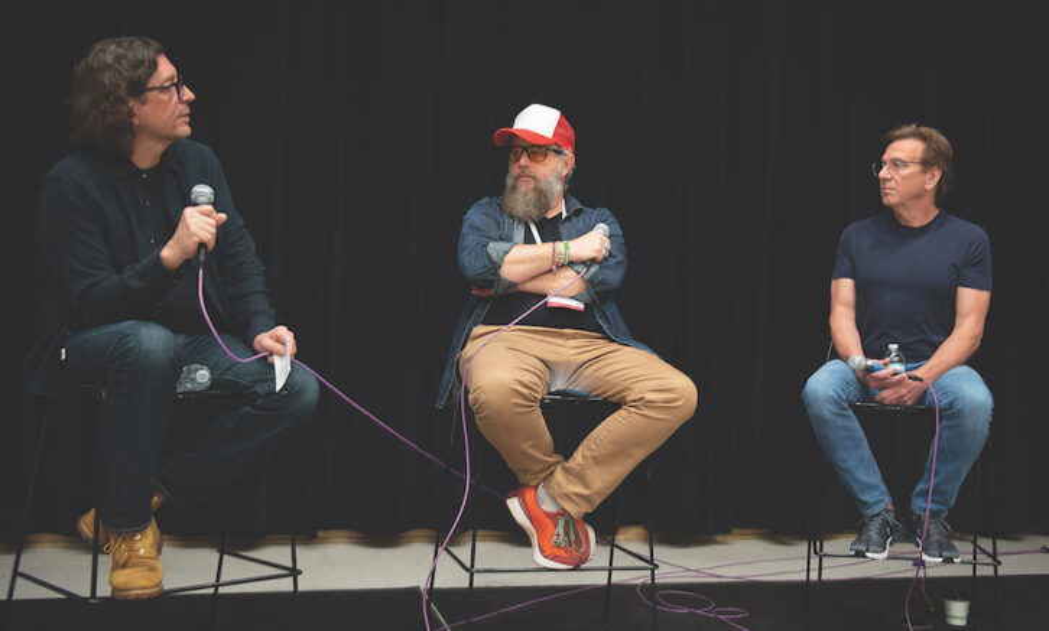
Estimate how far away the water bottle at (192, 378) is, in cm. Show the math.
Edges: (177, 381), (212, 381)
Actual size ≈ 8.8 cm
Size in the image = 212 - 177 = 35 px
Focal length ≈ 890 px
Depth = focal length * actual size / size in the image = 890 * 8.8 / 35 = 223.8 cm
